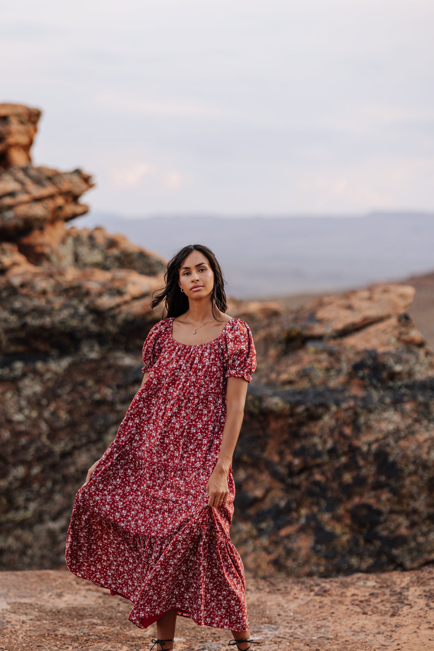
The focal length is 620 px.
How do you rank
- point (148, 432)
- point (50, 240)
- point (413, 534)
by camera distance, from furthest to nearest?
point (50, 240) > point (413, 534) > point (148, 432)

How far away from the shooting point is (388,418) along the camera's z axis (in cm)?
631

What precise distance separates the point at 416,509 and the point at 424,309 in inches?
1135

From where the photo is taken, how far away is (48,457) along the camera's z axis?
6.91 m

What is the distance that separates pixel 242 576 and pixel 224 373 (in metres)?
1.15

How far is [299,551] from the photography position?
600 centimetres

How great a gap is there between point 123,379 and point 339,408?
254cm

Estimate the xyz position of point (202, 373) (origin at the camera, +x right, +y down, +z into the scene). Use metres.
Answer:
(-0.08, 0.27, 3.52)

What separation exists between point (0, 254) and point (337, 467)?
186 inches

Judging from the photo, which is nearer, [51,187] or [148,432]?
[148,432]

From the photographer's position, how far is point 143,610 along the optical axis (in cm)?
335

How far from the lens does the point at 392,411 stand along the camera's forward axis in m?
6.35

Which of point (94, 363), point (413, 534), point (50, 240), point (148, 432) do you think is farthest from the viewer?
point (50, 240)

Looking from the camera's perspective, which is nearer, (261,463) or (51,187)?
(261,463)

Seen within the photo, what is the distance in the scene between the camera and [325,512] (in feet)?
20.1

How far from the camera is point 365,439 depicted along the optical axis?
6207 mm

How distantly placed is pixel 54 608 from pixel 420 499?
139 inches

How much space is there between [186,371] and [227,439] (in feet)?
1.57

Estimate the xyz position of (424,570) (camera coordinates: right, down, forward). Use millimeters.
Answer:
(1812, 2145, 5410)

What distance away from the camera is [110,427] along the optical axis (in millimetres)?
7090

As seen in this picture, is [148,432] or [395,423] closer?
[148,432]

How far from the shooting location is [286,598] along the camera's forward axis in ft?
16.9

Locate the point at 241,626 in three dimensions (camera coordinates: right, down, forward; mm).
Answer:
(135, 1653, 3398)
